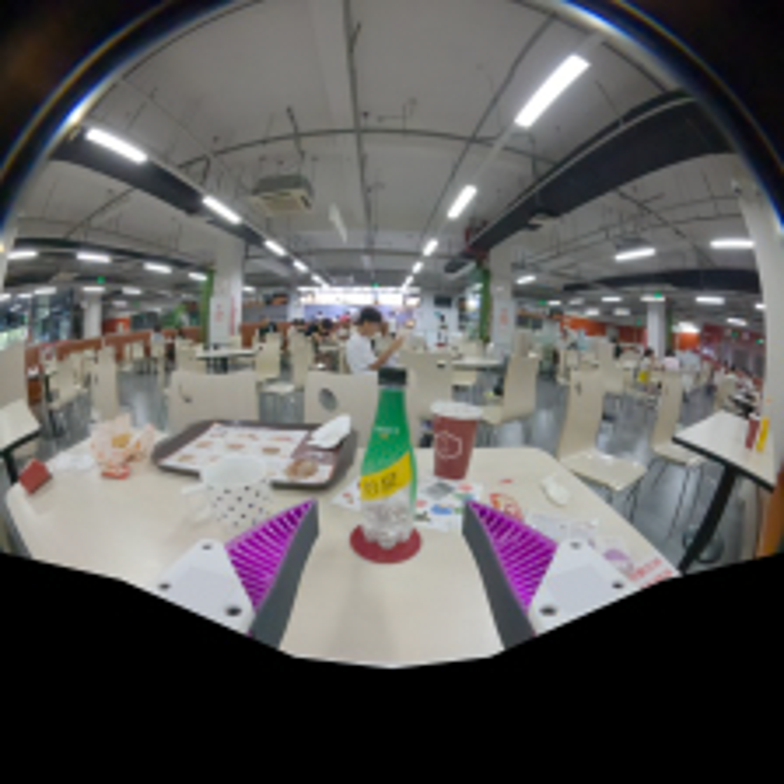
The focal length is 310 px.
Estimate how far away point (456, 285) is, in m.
7.638
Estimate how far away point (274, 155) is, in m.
3.206
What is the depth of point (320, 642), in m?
0.191
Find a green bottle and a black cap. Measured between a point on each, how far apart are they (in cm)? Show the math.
Green bottle: at (386, 484), depth ≈ 31.2 cm
Black cap: at (386, 376), depth ≈ 30.6 cm
Difference across the image ≈ 11.4 cm
Depth difference = 31.2 − 30.6 = 0.6 cm
Total distance = √(difference across the image² + depth difference²) = √(11.4² + 0.6²) = 11.4 cm
